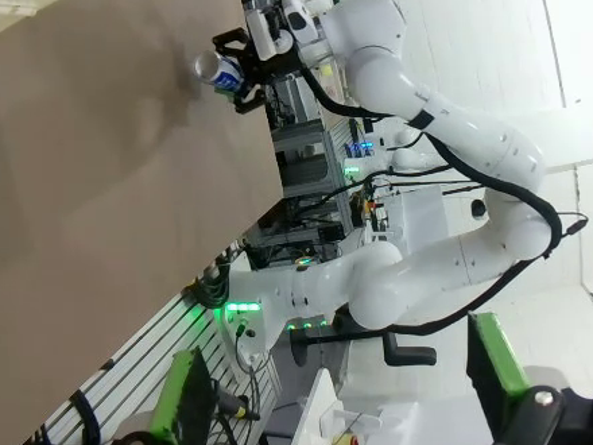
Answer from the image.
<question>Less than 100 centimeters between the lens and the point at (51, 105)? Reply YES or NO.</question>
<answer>YES</answer>
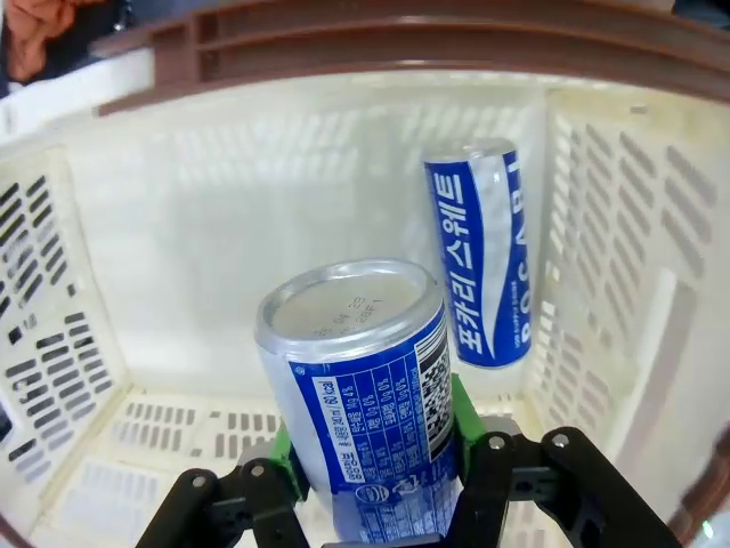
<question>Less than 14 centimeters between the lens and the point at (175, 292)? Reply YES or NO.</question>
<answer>NO</answer>
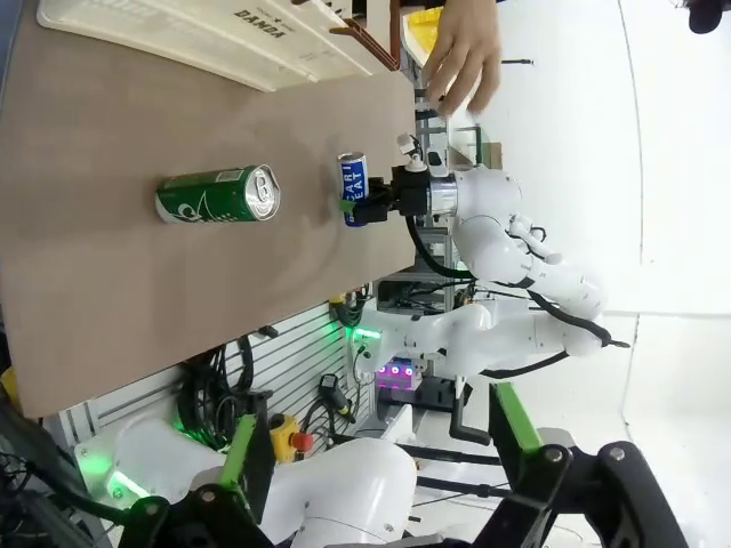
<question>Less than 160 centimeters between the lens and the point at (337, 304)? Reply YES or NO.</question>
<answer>YES</answer>
